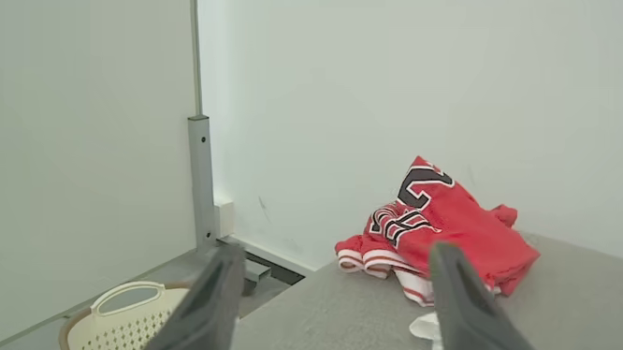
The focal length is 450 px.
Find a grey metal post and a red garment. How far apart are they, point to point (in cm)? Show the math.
Grey metal post: at (198, 123), depth ≈ 93.1 cm
Red garment: at (435, 213), depth ≈ 44.3 cm
Difference in the image plane ≈ 43.6 cm
Depth difference = 93.1 - 44.3 = 48.8 cm
Total distance = √(difference in the image plane² + depth difference²) = √(43.6² + 48.8²) = 65.4 cm
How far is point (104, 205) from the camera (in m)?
0.819
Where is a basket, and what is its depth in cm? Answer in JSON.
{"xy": [102, 335], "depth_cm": 71.6}
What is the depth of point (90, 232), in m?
0.808
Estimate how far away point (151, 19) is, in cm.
82.5
